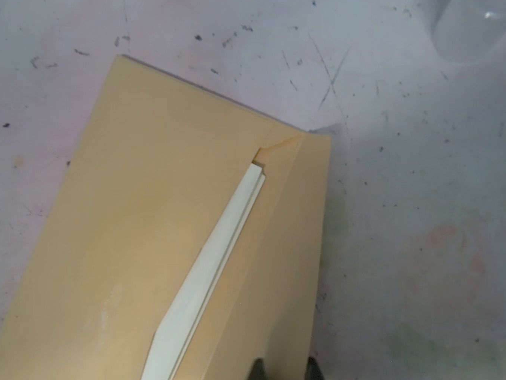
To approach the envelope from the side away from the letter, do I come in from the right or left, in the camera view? left
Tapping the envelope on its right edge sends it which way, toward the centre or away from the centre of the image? away from the centre
